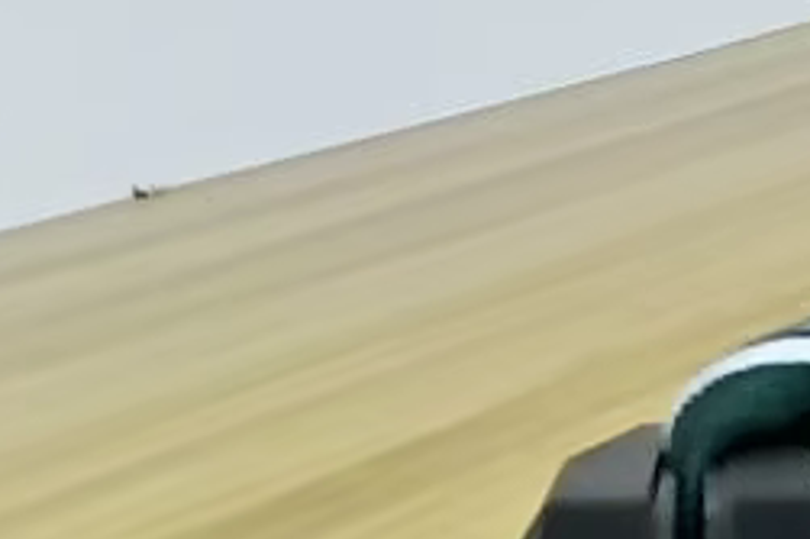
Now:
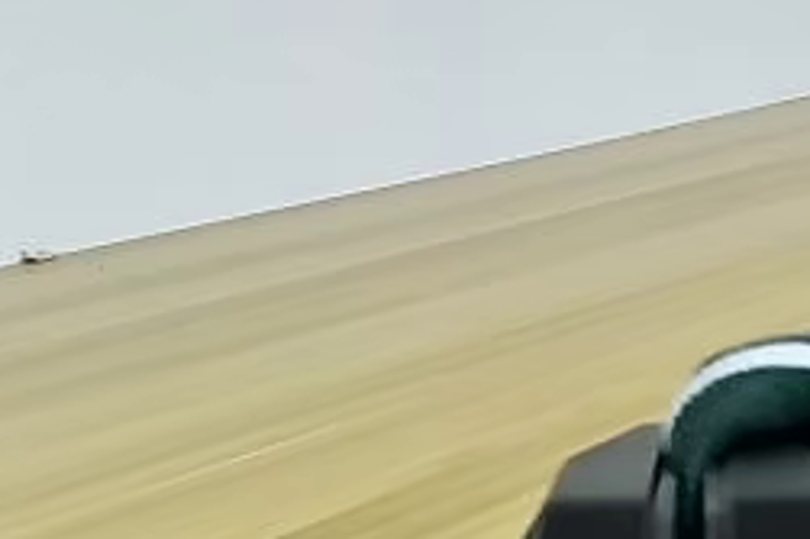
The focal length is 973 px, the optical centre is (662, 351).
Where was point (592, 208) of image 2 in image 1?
[686, 120]
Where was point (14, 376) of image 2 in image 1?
[152, 298]
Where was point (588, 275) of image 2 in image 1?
[695, 184]
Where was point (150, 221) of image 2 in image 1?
[252, 151]
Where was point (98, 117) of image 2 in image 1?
[198, 49]
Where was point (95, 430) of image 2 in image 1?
[240, 344]
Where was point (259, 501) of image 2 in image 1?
[412, 402]
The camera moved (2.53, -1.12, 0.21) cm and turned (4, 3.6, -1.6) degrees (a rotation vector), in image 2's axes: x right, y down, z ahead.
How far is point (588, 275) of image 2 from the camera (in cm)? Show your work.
In image 1: (695, 184)
Lens distortion: small
With the camera's turn undone = (695, 184) rotated by (-4, -3.6, 1.6) degrees = (637, 253)
Parallax in x = 637 - 588 = 49 px
Pixels from centre = 637 - 662 = -25 px
Depth = (focal length * move right - pixels from centre * move ahead) / parallax = (973 * 2.53 - (-25) * 0.21) / 49 = (2461.69 - (-5.25)) / 49 = 2466.94 / 49 = 50.3 cm
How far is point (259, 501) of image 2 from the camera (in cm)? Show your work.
In image 1: (412, 402)
Lens distortion: small
With the camera's turn undone = (412, 402) rotated by (-4, -3.6, 1.6) degrees = (342, 464)
Parallax in x = 342 - 259 = 83 px
Pixels from centre = 342 - 662 = -320 px
Depth = (focal length * move right - pixels from centre * move ahead) / parallax = (973 * 2.53 - (-320) * 0.21) / 83 = (2461.69 - (-67.2)) / 83 = 2528.89 / 83 = 30.5 cm
